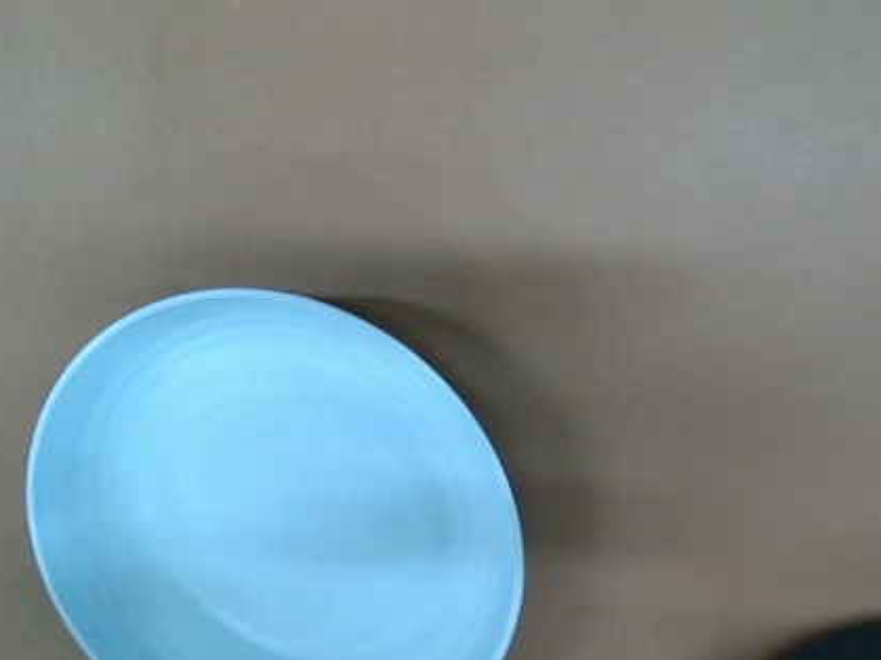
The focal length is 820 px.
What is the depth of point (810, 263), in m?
0.281
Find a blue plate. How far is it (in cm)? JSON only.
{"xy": [276, 526], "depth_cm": 33.1}
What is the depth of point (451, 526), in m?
0.319
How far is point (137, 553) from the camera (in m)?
0.339
